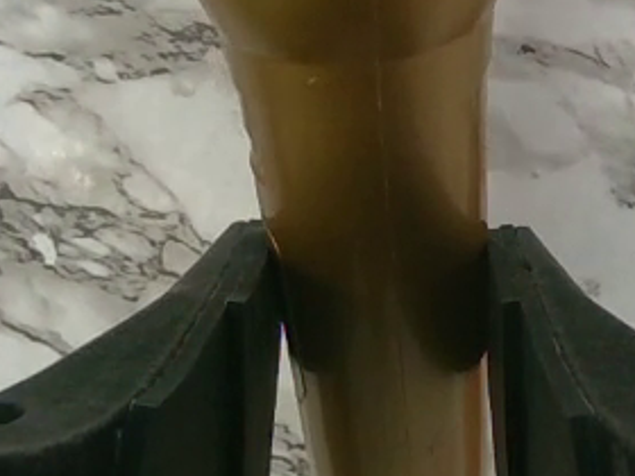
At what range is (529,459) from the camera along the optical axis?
0.090 meters

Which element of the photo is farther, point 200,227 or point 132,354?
point 200,227

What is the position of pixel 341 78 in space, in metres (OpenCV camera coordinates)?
(0.003, -0.018, 0.102)

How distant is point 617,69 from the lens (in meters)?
0.179

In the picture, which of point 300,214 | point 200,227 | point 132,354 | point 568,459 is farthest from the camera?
point 200,227

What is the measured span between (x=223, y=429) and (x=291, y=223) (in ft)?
0.103

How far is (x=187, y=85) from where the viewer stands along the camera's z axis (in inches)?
8.08

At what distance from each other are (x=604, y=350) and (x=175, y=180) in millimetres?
142

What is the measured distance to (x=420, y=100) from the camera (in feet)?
0.347

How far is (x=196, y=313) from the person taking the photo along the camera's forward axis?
0.104 metres

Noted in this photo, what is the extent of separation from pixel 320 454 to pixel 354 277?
1.44 inches

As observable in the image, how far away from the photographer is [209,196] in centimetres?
21.1

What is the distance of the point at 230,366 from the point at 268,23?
0.038 metres

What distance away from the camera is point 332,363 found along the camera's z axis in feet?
0.429

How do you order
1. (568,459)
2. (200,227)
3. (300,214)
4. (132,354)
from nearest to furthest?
(568,459), (132,354), (300,214), (200,227)

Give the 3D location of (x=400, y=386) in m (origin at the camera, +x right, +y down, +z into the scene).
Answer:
(0.012, 0.021, 0.129)

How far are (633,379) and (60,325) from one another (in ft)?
0.583

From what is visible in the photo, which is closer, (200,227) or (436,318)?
(436,318)

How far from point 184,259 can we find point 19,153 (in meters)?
0.047

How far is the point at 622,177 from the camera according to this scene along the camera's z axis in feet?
0.608

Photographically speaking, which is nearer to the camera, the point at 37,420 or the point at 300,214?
the point at 37,420

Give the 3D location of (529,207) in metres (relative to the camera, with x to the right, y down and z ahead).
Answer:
(0.046, -0.007, 0.193)

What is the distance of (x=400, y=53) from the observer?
100 mm
